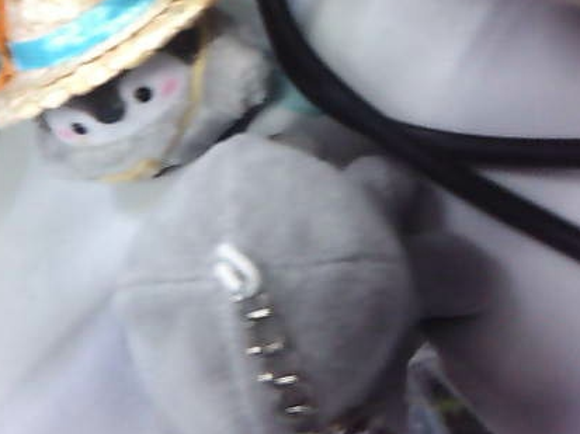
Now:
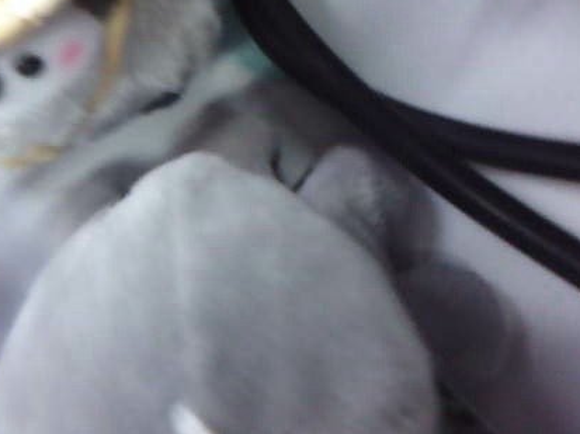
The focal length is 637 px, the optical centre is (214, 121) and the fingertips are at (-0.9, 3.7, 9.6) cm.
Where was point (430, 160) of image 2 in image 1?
[428, 159]
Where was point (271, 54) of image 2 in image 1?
[308, 96]
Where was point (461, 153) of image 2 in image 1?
[454, 157]
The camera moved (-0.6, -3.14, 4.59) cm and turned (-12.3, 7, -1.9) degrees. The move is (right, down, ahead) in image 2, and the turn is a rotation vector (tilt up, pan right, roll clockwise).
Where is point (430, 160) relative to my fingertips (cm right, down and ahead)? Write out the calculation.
In image 1: (428, 159)
Lens distortion: small
Without the rotation = (428, 159) rotated by (12.3, -7, 1.9) degrees = (347, 28)
Shift in y = 28 - 160 = -132 px
Pixels from centre = 28 - 121 = -93 px
Depth = (focal length · move down - pixels from centre · move ahead) / shift = (637 · (-3.14) - (-93) · 4.59) / (-132) = (-2000.18 - (-426.87)) / (-132) = -1573.31 / (-132) = 11.9 cm
Right of the camera = (x - centre x) · depth / focal length = (430 - 214) · 11.9 / 637 = 4.0 cm
Down from the camera = (y - centre y) · depth / focal length = (160 - 121) · 11.9 / 637 = 0.7 cm
From the fingertips = (right, down, depth) - fingertips = (4.0, 0.7, 11.9) - (-0.9, 3.7, 9.6) = (4.9, -3.0, 2.3) cm
Between the fingers? no
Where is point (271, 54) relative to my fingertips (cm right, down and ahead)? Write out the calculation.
In image 1: (308, 96)
Lens distortion: small
Without the rotation = (308, 96) rotated by (12.3, -7, 1.9) degrees = (234, -41)
Shift in y = -41 - 54 = -95 px
Pixels from centre = -41 - 121 = -162 px
Depth = (focal length · move down - pixels from centre · move ahead) / shift = (637 · (-3.14) - (-162) · 4.59) / (-95) = (-2000.18 - (-743.58)) / (-95) = -1256.6 / (-95) = 13.2 cm
Right of the camera = (x - centre x) · depth / focal length = (271 - 214) · 13.2 / 637 = 1.2 cm
Down from the camera = (y - centre y) · depth / focal length = (54 - 121) · 13.2 / 637 = -1.4 cm
From the fingertips = (right, down, depth) - fingertips = (1.2, -1.4, 13.2) - (-0.9, 3.7, 9.6) = (2.1, -5.1, 3.6) cm
Between the fingers? no
